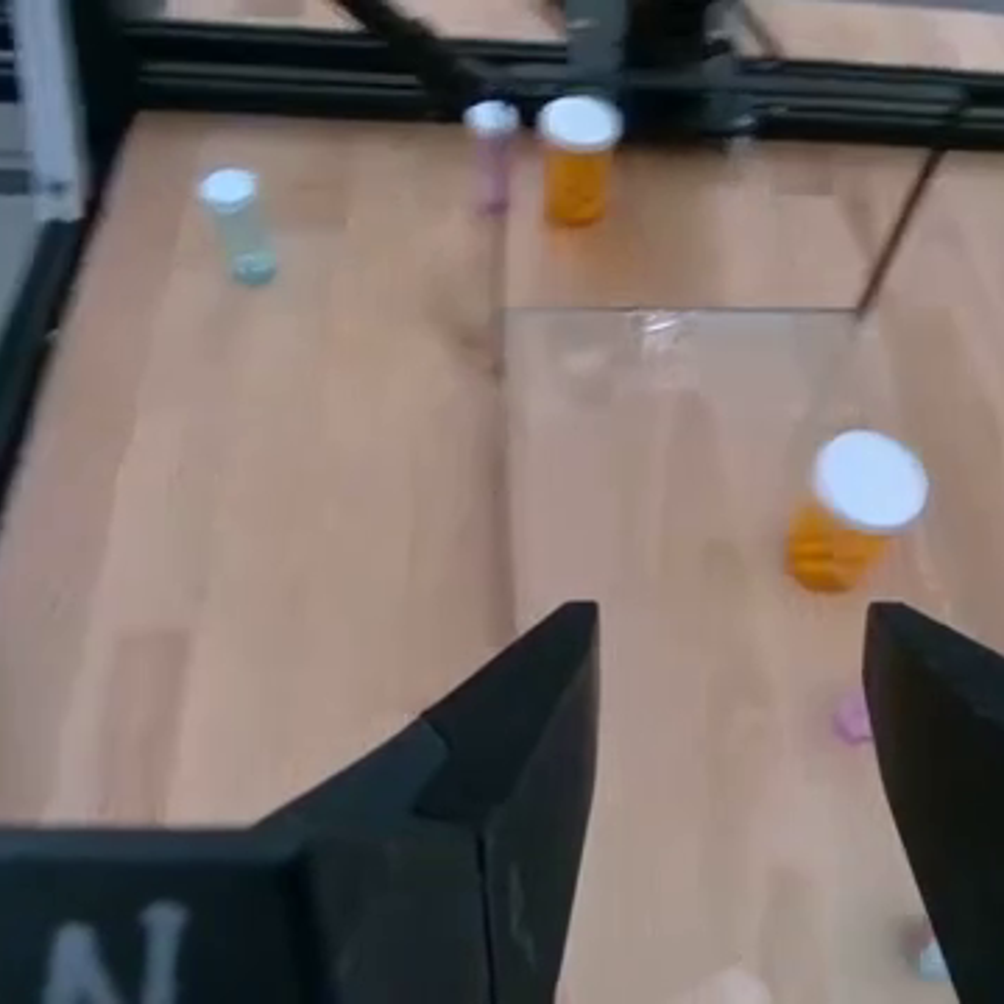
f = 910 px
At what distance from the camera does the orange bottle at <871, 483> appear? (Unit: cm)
About 36.2 cm
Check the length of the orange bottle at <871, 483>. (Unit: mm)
About 77 mm
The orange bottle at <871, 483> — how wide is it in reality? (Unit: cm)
About 4.1 cm
